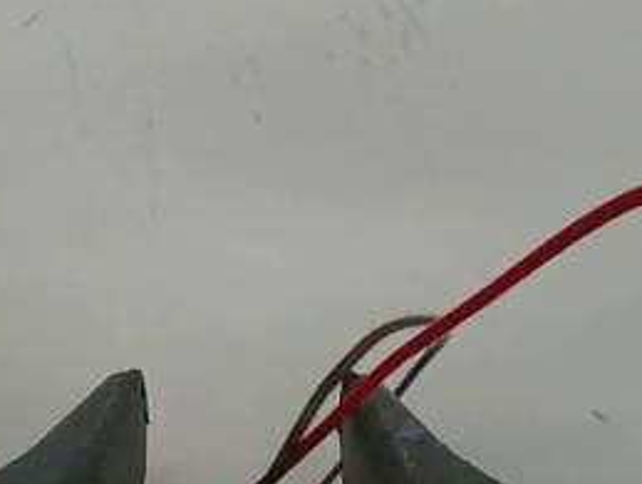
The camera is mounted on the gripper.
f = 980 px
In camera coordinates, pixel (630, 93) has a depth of 0.464 m.
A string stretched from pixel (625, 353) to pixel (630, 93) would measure 0.131 m.
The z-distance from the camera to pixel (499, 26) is 0.467 m.
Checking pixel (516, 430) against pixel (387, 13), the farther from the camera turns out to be pixel (387, 13).
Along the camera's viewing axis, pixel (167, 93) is 0.416 m out.
